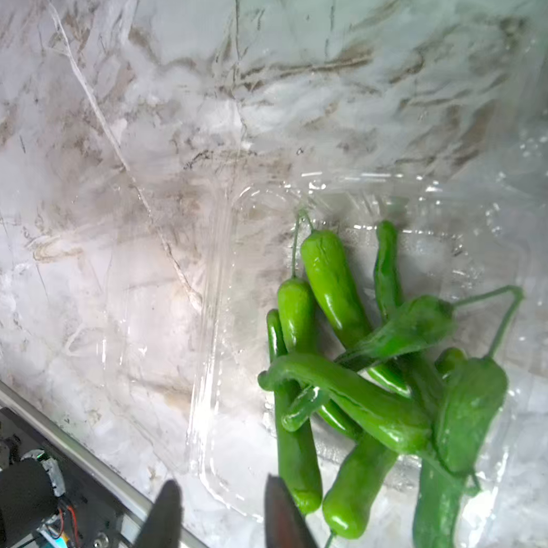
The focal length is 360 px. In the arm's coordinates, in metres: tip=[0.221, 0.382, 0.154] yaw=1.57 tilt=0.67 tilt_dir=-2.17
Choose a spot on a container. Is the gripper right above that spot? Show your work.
Container: at (475, 238)
Where the gripper would land: (325, 396)
Offset right in the image ≈ 0.054 m
Offset up in the image ≈ 0.068 m
Image right, in the arm's axes = (cos(yaw), sin(yaw)) = (cos(1.57), sin(1.57)) = (0.001, 1.000)
Image up, in the arm's axes = (-sin(yaw), cos(yaw)) = (-1.000, 0.001)
Move = offset right × image right + offset up × image up = 0.054 × (0.001, 1.000) + 0.068 × (-1.000, 0.001) = (-0.068, 0.054) m
Target = tip + move = (0.221, 0.382) + (-0.068, 0.054) = (0.153, 0.436) m
Length of the move = √((-0.068)² + 0.054²) = 0.087 m
Lined up (within 0.02 m)? 0.087 ≥ 0.02, so no
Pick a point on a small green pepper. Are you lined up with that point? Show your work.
Small green pepper: at (387, 417)
Where the gripper would land: (325, 396)
Offset right in the image ≈ 0.029 m
Offset up in the image ≈ 0.004 m
Image right, in the arm's axes = (cos(yaw), sin(yaw)) = (cos(1.57), sin(1.57)) = (0.001, 1.000)
Image up, in the arm's axes = (-sin(yaw), cos(yaw)) = (-1.000, 0.001)
Move = offset right × image right + offset up × image up = 0.029 × (0.001, 1.000) + 0.004 × (-1.000, 0.001) = (-0.004, 0.029) m
Target = tip + move = (0.221, 0.382) + (-0.004, 0.029) = (0.217, 0.411) m
Length of the move = √((-0.004)² + 0.029²) = 0.029 m
Lined up (within 0.02 m)? 0.029 ≥ 0.02, so no
